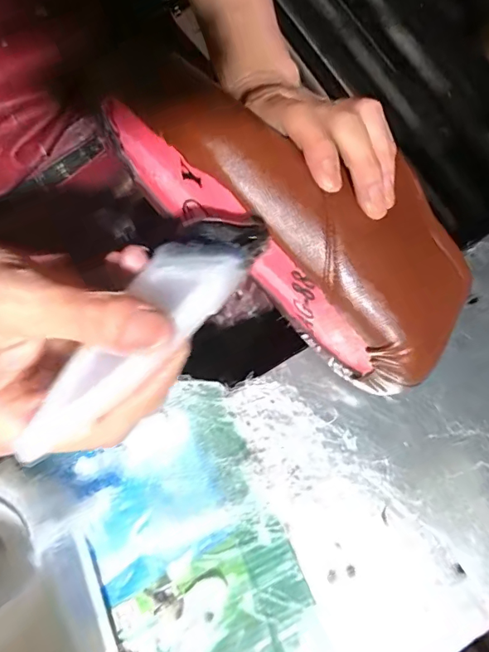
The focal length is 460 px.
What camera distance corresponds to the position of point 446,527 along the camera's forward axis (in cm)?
30.3

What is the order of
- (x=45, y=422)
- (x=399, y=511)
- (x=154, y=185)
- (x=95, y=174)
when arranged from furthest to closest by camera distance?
(x=95, y=174) > (x=399, y=511) > (x=154, y=185) > (x=45, y=422)

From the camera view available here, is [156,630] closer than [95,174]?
Yes

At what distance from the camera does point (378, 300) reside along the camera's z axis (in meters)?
0.249

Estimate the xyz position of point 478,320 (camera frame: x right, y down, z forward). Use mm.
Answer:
(171, -4, 337)

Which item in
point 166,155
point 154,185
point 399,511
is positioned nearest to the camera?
point 166,155

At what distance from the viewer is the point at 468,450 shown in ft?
1.049

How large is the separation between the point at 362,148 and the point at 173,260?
12.6 centimetres

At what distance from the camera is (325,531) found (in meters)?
0.300

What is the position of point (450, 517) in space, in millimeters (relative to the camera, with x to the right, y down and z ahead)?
(136, 126, 306)

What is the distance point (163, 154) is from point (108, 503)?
0.691 ft

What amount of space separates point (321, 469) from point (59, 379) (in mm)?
193

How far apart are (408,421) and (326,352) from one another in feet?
0.269

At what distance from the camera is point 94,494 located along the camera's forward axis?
0.948 feet

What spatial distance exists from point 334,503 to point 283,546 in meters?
0.043

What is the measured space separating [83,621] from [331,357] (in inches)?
8.39

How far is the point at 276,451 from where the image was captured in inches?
12.27

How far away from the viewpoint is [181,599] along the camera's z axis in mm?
283

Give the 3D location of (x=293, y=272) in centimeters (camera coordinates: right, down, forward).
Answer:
(2.7, -3.0, 25.7)

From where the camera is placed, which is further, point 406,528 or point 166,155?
point 406,528

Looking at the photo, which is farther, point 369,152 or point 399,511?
point 399,511

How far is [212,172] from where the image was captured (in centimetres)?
23.6

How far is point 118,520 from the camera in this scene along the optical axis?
0.289 meters
